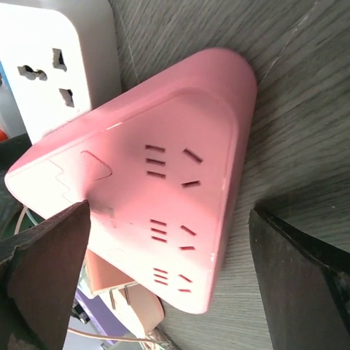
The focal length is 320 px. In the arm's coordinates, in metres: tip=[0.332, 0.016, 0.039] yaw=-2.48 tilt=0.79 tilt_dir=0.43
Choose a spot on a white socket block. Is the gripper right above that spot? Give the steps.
White socket block: at (54, 66)
Spot straight below the gripper: (168, 211)
Error right in the picture ≈ -0.069 m
Error up in the picture ≈ 0.053 m
Picture right, in the arm's axes = (cos(yaw), sin(yaw)) = (cos(-2.48), sin(-2.48)) = (-0.789, -0.614)
Picture up, in the arm's axes = (-sin(yaw), cos(yaw)) = (0.614, -0.789)
Move = error right × picture right + error up × picture up = -0.069 × (-0.789, -0.614) + 0.053 × (0.614, -0.789) = (0.087, 0.001) m
Target = tip + move = (0.332, 0.016) + (0.087, 0.001) = (0.419, 0.017) m
Length of the move = √(0.087² + 0.001²) = 0.087 m
Lined up (within 0.02 m)? 0.087 ≥ 0.02, so no
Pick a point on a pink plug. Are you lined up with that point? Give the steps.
Pink plug: at (119, 281)
Spot straight below the gripper: (168, 211)
Error right in the picture ≈ -0.054 m
Error up in the picture ≈ -0.119 m
Picture right, in the arm's axes = (cos(yaw), sin(yaw)) = (cos(-2.48), sin(-2.48)) = (-0.789, -0.614)
Picture up, in the arm's axes = (-sin(yaw), cos(yaw)) = (0.614, -0.789)
Move = error right × picture right + error up × picture up = -0.054 × (-0.789, -0.614) + (-0.119) × (0.614, -0.789) = (-0.030, 0.127) m
Target = tip + move = (0.332, 0.016) + (-0.030, 0.127) = (0.302, 0.143) m
Length of the move = √((-0.030)² + 0.127²) = 0.130 m
Lined up (within 0.02 m)? 0.130 ≥ 0.02, so no
